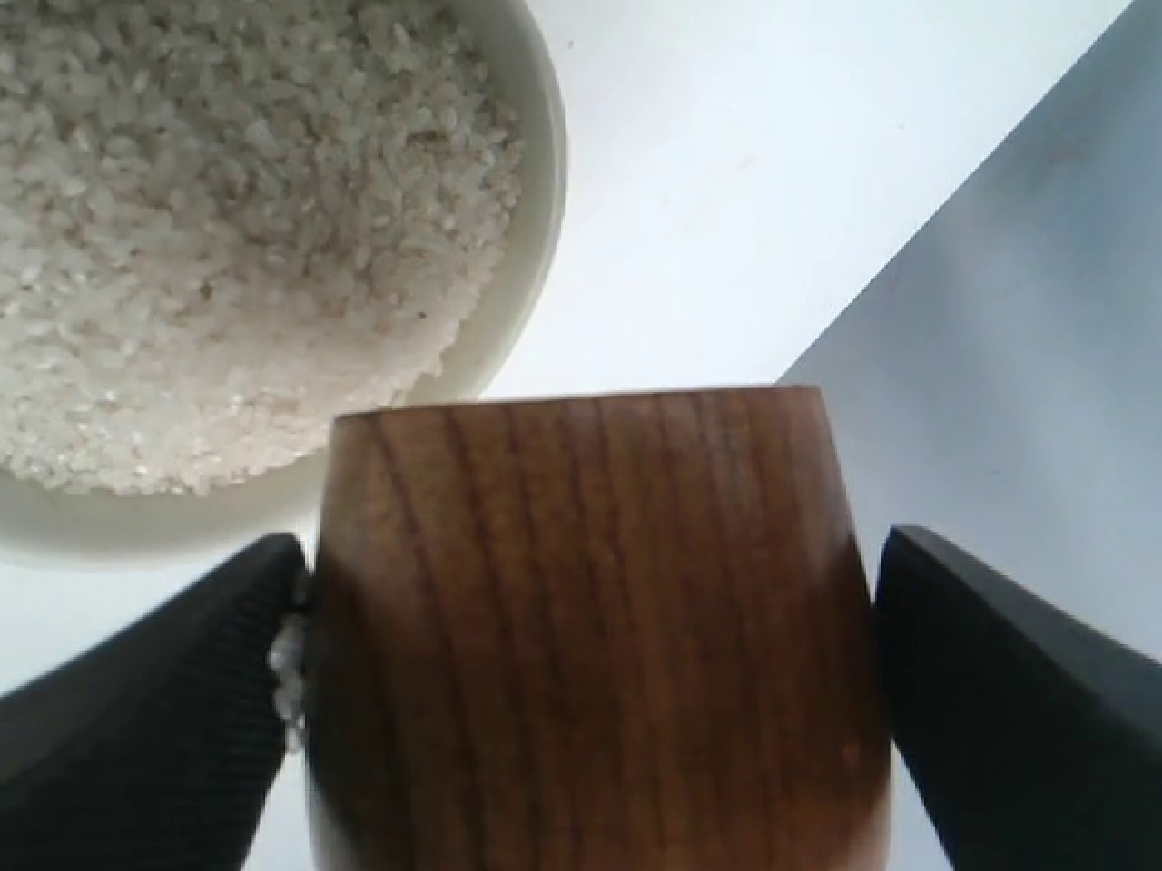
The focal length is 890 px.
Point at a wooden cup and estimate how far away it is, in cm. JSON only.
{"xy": [594, 652], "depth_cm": 8.3}
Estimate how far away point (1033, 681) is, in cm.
8.3
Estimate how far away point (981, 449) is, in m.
0.539
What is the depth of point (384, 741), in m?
0.086
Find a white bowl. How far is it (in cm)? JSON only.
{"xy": [55, 530], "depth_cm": 16.0}
